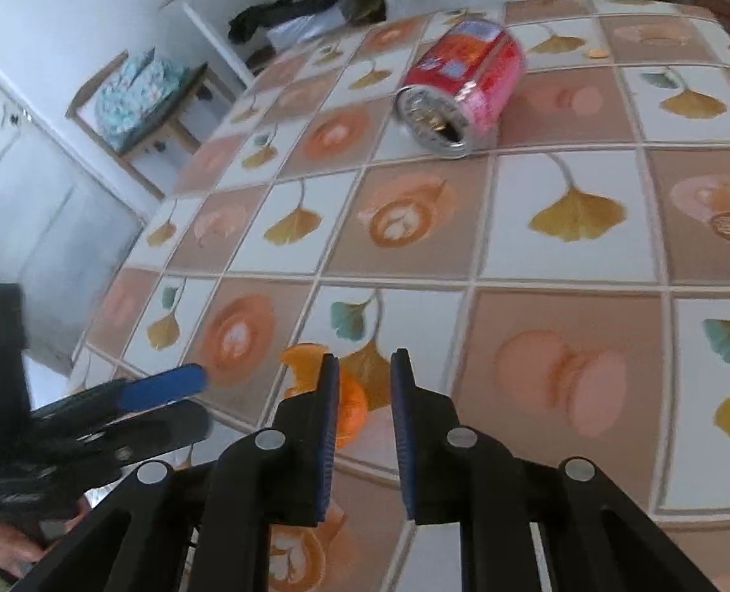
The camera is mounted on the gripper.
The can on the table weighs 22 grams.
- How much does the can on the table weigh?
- It weighs 22 grams.
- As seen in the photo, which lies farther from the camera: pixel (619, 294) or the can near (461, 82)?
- the can near (461, 82)
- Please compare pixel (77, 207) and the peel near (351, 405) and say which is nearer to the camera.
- the peel near (351, 405)
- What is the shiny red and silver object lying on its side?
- It is a drink can.
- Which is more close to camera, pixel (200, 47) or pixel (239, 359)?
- pixel (239, 359)
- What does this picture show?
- A black gripper is held over a table with a checked, patterned cover, where a bright orange piece and a drink container lie, with a chair in the background.
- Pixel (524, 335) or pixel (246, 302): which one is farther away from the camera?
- pixel (246, 302)
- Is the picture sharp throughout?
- No, it looks somewhat soft and grainy, and the background is blurry.
